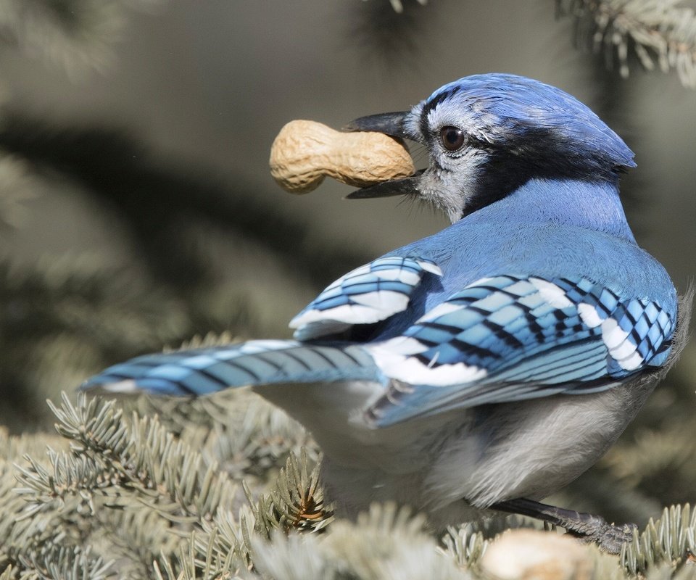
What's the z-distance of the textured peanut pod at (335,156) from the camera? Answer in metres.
0.411 m
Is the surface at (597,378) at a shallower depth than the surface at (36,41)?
Yes
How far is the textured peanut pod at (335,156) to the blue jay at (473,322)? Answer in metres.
0.110 m
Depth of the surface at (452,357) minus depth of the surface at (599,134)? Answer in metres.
-0.087 m
